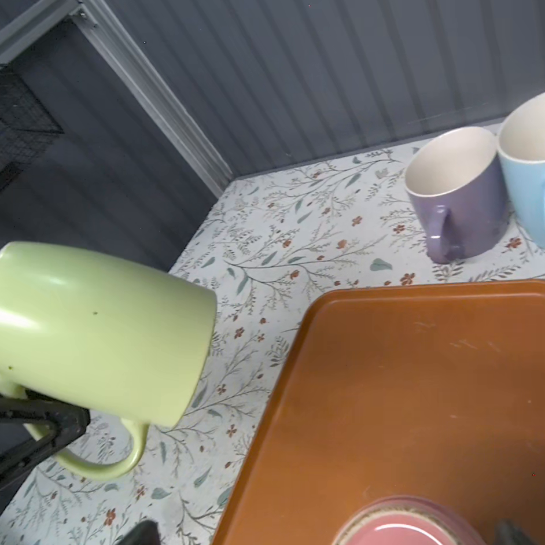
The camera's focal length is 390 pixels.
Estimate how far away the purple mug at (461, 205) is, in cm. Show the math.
Physical size ≈ 11.6 cm
Edges: (443, 134), (475, 255)
Size in the image = √((475 - 443)² + (255 - 134)²) = 125 px
Distance = focal length · physical size / size in the image = 390 · 11.6 / 125 = 36.2 cm
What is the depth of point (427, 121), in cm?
58.0
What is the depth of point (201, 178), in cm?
87.1
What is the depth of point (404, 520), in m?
0.174
